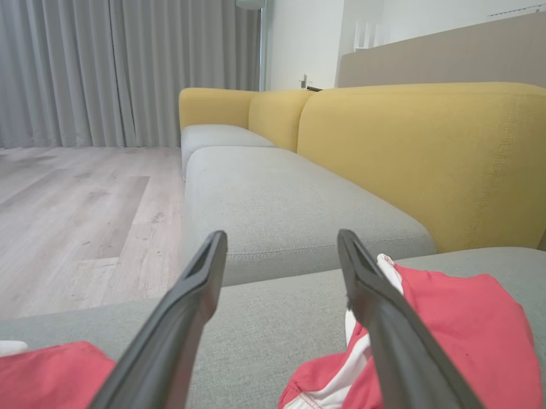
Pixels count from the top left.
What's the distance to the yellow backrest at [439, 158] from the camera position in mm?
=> 699 millimeters
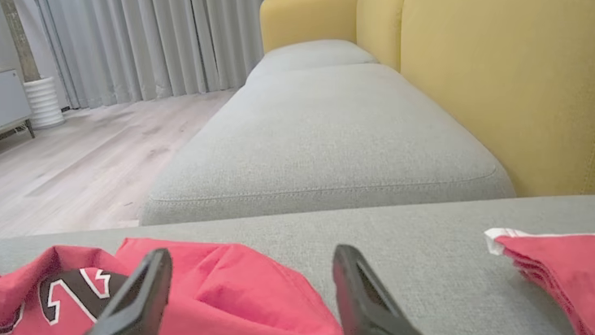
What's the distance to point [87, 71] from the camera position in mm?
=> 3650 millimeters
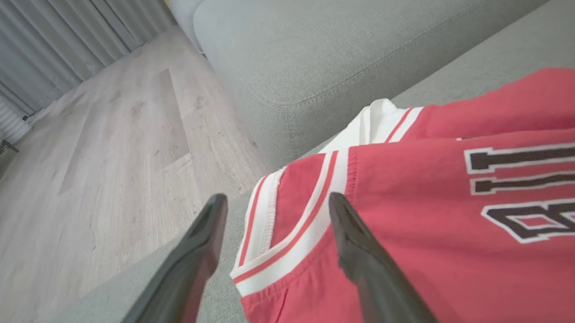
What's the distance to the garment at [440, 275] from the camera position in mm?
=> 111 millimeters
